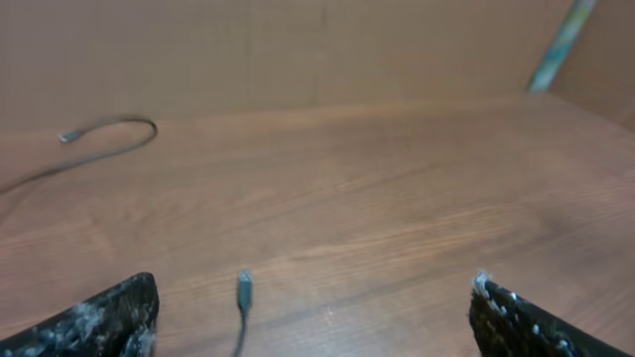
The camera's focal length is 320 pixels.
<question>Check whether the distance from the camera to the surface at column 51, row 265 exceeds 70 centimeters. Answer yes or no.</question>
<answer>no</answer>
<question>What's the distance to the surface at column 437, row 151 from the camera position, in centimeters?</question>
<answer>About 61.1 centimeters from the camera.</answer>
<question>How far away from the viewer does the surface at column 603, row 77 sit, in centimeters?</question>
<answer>Estimated at 82.1 centimeters.</answer>
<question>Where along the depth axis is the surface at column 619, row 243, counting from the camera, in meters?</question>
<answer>Roughly 0.459 meters.</answer>
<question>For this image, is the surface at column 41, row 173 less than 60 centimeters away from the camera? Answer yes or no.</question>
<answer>yes</answer>
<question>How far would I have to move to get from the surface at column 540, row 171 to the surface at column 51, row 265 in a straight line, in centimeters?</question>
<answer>roughly 75.0 centimeters</answer>
